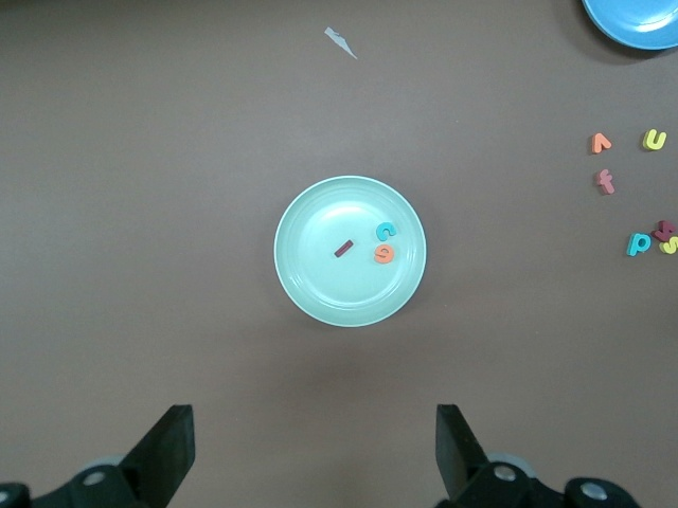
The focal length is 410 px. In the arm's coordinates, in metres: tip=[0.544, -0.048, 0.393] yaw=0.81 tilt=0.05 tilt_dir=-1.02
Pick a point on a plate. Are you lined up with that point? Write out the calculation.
Plate: pixel (335, 279)
Where the gripper would land: (338, 266)
Offset right in the image ≈ -0.004 m
Offset up in the image ≈ -0.018 m
Image right, in the arm's axes = (cos(yaw), sin(yaw)) = (cos(0.81), sin(0.81)) = (0.689, 0.724)
Image up, in the arm's axes = (-sin(yaw), cos(yaw)) = (-0.724, 0.689)
Move = offset right × image right + offset up × image up = -0.004 × (0.689, 0.724) + (-0.018) × (-0.724, 0.689) = (0.010, -0.015) m
Target = tip + move = (0.544, -0.048) + (0.010, -0.015) = (0.554, -0.063) m
Distance to move = √(0.010² + (-0.015)²) = 0.018 m
Lined up (within 0.02 m)? 0.018 < 0.02, so yes
